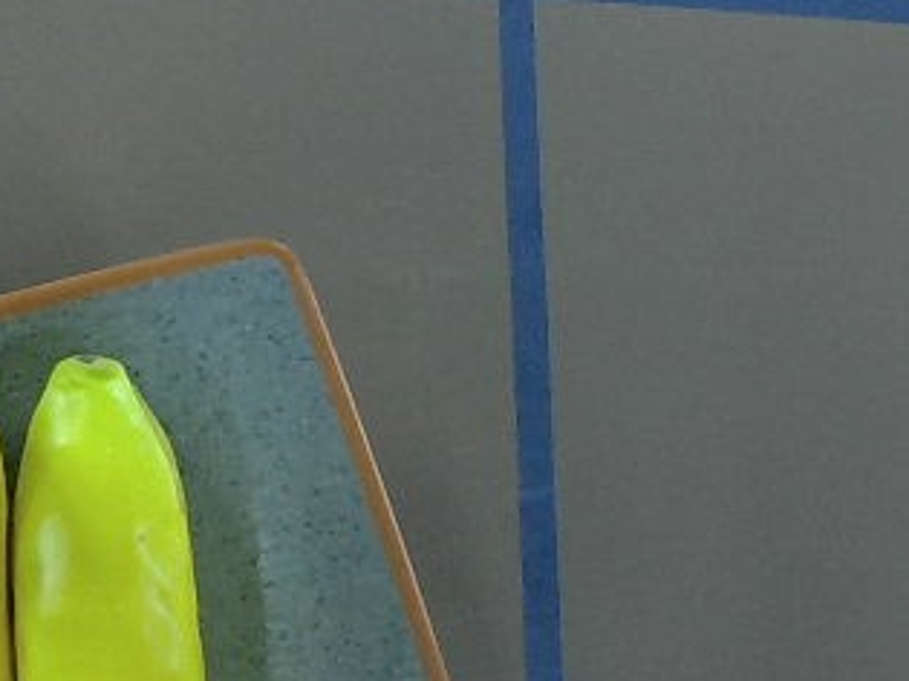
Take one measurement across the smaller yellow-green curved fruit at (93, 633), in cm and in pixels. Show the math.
Physical size ~ 3.3 cm
Edge pixels: (17, 640), (198, 624)
Size in pixels = sqrt((198 - 17)**2 + (640 - 624)**2) = 182 px
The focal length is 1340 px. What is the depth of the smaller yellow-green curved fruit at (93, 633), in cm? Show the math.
Depth = focal length * physical size / size in pixels = 1340 * 3.3 / 182 = 24.3 cm
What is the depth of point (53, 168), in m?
0.326
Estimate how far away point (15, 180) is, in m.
0.324
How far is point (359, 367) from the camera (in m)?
0.339
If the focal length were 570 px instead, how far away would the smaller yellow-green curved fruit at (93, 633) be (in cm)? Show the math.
Depth = focal length * physical size / size in pixels = 570 * 3.3 / 182 = 10.3 cm
